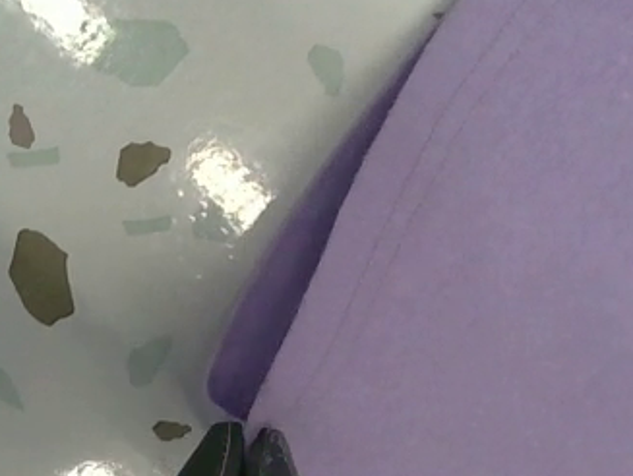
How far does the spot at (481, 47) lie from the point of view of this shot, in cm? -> Roughly 19.0 cm.
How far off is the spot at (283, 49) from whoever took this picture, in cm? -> Roughly 17.4 cm.
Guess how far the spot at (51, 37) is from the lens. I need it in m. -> Roughly 0.159 m.
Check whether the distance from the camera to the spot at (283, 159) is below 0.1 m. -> No.
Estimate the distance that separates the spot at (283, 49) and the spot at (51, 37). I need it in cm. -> Roughly 5.0 cm.
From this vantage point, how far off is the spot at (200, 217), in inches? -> Roughly 6.8 in.
